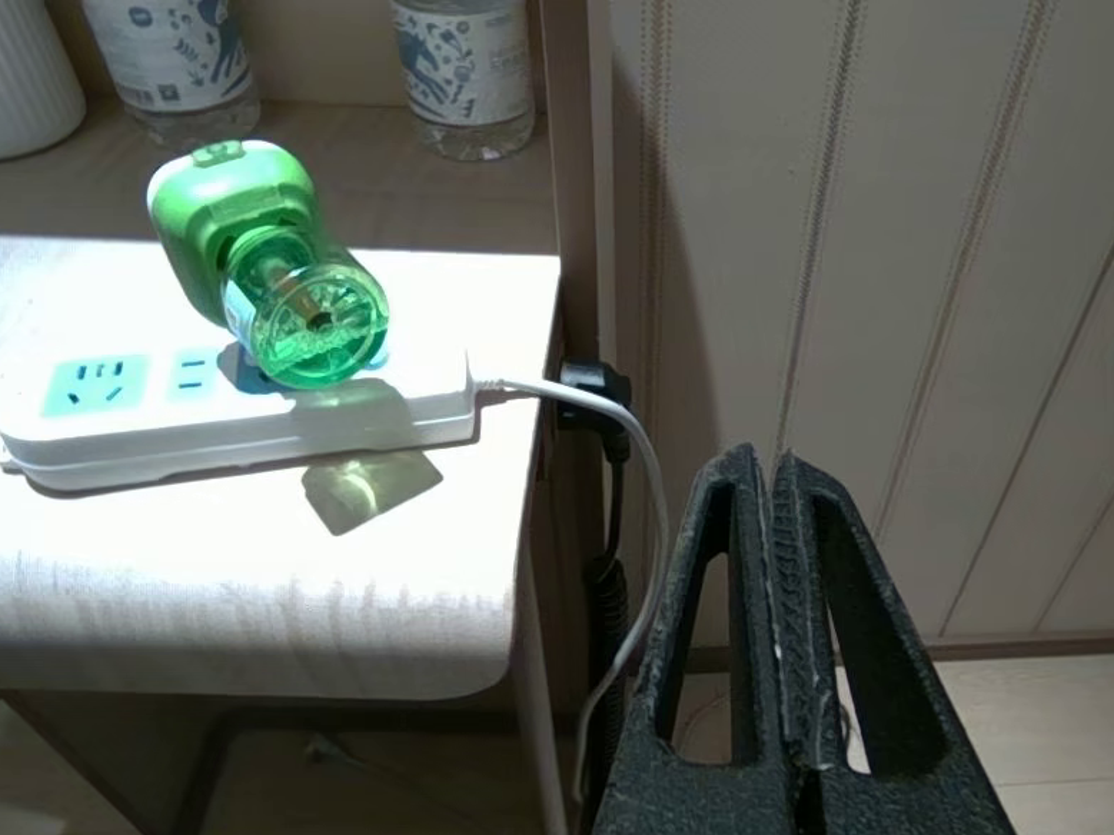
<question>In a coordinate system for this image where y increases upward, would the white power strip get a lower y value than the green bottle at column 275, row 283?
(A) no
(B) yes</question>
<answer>(B) yes</answer>
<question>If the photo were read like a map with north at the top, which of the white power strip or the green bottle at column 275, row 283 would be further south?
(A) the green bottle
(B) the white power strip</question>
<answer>(B) the white power strip</answer>
